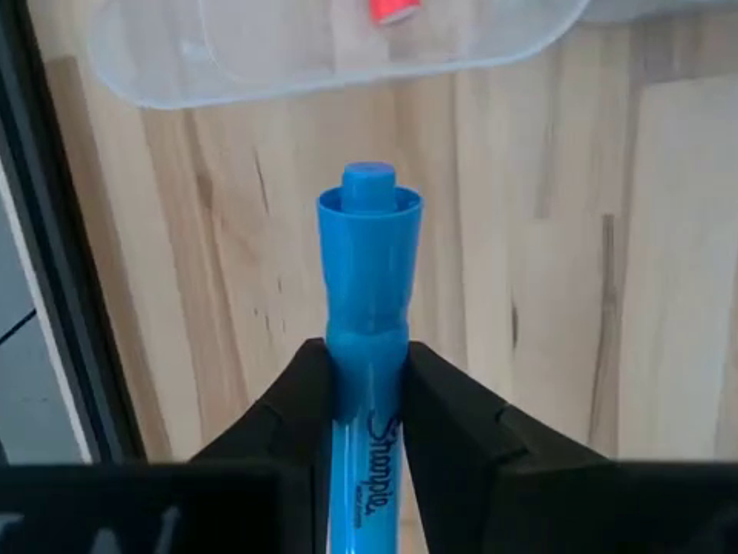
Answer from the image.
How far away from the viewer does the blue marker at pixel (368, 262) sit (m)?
0.084 m
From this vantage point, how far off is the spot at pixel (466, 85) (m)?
0.208 m
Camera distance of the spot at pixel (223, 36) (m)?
0.208 m
